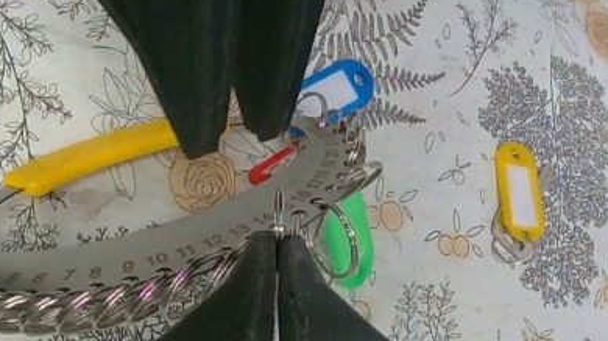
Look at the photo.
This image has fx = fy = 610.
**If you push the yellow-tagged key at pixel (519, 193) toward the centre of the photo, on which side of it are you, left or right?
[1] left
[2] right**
[2] right

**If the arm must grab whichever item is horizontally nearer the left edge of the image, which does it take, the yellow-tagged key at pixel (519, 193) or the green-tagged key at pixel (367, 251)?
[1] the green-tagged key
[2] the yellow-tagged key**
[1] the green-tagged key

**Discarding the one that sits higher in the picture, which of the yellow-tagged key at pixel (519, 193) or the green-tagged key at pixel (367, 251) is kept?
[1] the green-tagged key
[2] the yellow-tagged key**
[1] the green-tagged key

